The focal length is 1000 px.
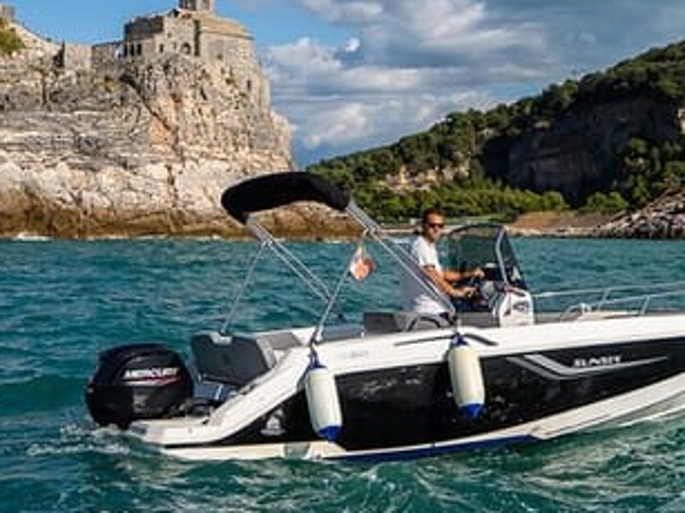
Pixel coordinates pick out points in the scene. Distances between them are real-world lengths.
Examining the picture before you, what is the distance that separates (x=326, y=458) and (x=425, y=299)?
185cm

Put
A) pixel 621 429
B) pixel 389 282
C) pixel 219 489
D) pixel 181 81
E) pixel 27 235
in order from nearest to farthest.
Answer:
pixel 219 489 → pixel 621 429 → pixel 389 282 → pixel 27 235 → pixel 181 81

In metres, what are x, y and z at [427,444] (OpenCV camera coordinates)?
(0.77, 1.73, 9.47)

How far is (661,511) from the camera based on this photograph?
8.29 meters

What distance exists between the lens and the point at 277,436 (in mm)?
9018

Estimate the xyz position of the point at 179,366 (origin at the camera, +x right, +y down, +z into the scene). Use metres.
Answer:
(-1.57, 1.06, 9.65)

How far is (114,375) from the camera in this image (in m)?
9.38

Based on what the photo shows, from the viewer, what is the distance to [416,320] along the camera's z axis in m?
9.88

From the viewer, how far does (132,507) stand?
7.92 metres

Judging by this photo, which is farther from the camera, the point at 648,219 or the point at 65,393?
the point at 648,219

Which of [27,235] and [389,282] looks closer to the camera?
[389,282]

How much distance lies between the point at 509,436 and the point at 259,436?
2.46 m

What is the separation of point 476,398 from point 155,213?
55172mm

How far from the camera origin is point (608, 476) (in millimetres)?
9293

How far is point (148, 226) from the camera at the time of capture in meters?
62.5

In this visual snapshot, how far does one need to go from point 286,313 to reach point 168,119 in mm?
52815

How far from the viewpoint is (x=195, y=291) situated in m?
24.5

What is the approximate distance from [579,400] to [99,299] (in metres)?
13.7

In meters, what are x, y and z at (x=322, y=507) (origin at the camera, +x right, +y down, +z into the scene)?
(-0.17, 1.97, 8.08)

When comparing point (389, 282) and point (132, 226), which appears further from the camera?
point (132, 226)

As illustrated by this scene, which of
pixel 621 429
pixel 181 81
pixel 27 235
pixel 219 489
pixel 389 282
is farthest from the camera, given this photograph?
pixel 181 81

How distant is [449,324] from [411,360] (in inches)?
27.8

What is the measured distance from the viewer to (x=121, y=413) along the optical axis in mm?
9347
